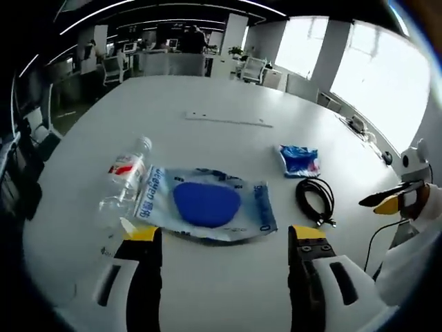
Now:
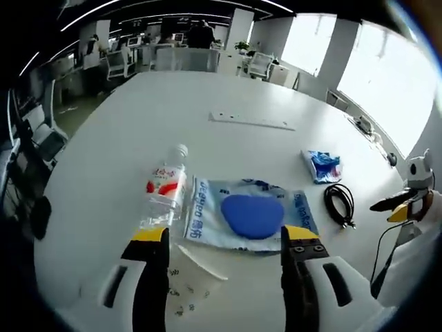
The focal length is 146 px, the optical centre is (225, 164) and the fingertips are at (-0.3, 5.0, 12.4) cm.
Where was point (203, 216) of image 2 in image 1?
[154, 199]
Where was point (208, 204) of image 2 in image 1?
[161, 189]
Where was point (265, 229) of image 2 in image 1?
[216, 218]
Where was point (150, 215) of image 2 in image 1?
[108, 195]
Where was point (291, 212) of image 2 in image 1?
[249, 203]
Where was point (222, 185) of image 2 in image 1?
[176, 173]
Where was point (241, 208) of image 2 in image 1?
[193, 195]
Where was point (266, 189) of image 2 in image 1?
[223, 179]
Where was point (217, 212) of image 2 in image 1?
[169, 197]
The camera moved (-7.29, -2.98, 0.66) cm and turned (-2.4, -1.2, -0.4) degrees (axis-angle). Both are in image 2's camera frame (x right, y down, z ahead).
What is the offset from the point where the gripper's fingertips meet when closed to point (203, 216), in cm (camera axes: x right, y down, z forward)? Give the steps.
Match in image 1: (154, 199)
Lens distortion: too large to triangulate
Estimated depth ≈ 19.9 cm
Right of the camera ≈ -3.2 cm
Down from the camera ≈ 7.5 cm
Offset = (right, down, depth) − fingertips = (-3.2, 7.5, 19.9) − (-0.3, 5.0, 12.4) = (-2.9, 2.5, 7.5) cm
Between the fingers? no
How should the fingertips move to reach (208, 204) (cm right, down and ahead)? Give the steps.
Match in image 1: (161, 189)
Lens distortion: too large to triangulate
Estimated depth ≈ 21.4 cm
Right of the camera ≈ -2.6 cm
Down from the camera ≈ 6.0 cm
Offset = (right, down, depth) − fingertips = (-2.6, 6.0, 21.4) − (-0.3, 5.0, 12.4) = (-2.3, 1.0, 9.0) cm
Between the fingers? no
